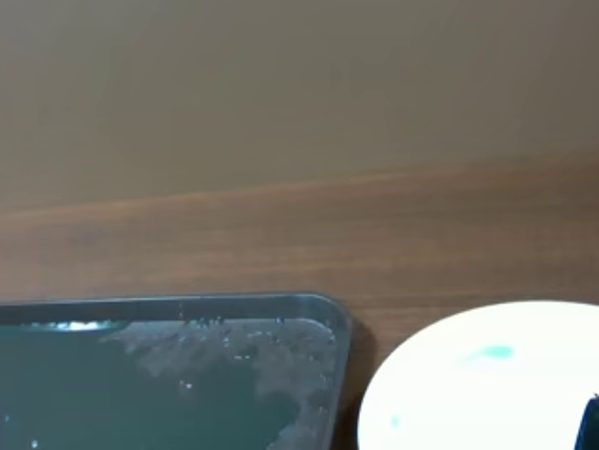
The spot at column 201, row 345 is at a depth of 42.3 cm.
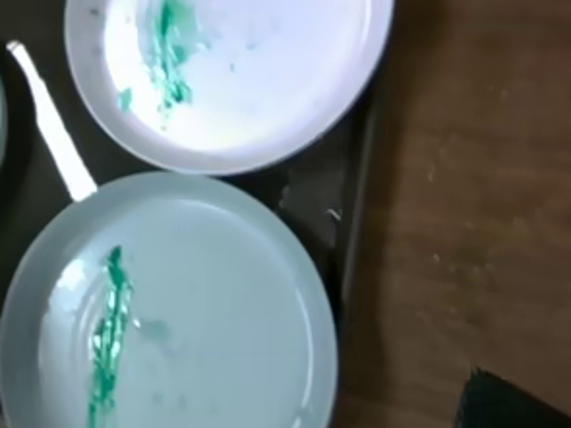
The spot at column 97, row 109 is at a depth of 35.0 cm.
